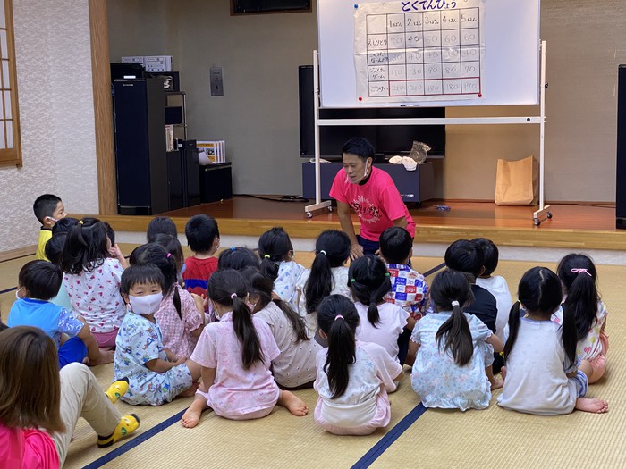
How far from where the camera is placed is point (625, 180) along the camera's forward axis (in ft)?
17.5

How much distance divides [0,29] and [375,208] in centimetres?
339

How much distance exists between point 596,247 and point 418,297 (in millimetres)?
2453

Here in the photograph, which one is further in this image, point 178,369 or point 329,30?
point 329,30

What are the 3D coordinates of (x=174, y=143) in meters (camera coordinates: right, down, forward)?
(-1.17, -0.77, 7.11)

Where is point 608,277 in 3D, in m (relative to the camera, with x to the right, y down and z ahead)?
(1.76, 0.26, 4.99)

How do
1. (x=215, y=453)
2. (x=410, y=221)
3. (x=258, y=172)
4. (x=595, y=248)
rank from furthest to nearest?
(x=258, y=172) → (x=595, y=248) → (x=410, y=221) → (x=215, y=453)

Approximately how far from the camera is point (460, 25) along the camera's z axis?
582cm

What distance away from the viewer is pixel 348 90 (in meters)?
6.27

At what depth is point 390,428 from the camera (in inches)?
112

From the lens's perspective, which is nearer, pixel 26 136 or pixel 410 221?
pixel 410 221

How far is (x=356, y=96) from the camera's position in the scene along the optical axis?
6246mm

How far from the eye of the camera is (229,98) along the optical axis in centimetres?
813

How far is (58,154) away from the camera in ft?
22.1

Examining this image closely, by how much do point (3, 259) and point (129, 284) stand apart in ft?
11.1

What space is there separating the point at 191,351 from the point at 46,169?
374cm

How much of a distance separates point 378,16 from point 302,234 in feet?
5.46

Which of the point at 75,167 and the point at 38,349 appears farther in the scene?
the point at 75,167

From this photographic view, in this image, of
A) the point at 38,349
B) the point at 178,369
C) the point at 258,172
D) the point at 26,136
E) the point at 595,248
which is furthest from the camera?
the point at 258,172

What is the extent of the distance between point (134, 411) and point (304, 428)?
659 mm

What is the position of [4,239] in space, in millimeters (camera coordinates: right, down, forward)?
(-2308, 40, 6258)

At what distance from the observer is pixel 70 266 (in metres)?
3.61

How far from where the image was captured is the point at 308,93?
710 centimetres
